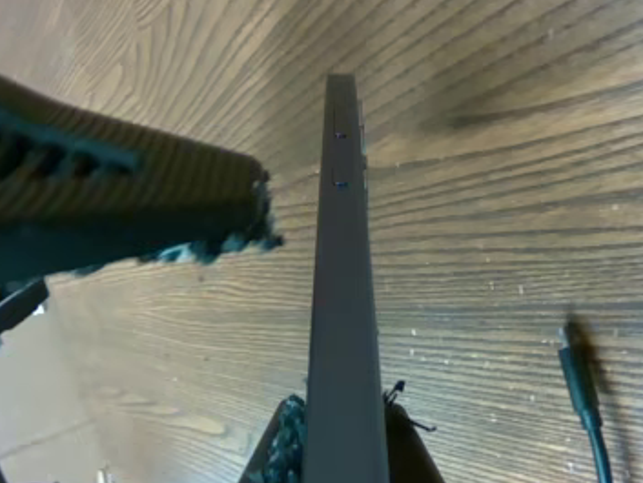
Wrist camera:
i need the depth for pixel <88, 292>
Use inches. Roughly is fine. 27 inches.
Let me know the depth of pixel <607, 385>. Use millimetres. 195 millimetres.
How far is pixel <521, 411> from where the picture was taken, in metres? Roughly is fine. 0.23 metres.
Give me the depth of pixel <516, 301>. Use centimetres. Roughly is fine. 22 centimetres.
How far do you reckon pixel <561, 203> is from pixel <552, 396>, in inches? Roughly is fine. 3 inches.
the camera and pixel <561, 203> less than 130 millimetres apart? Nope.
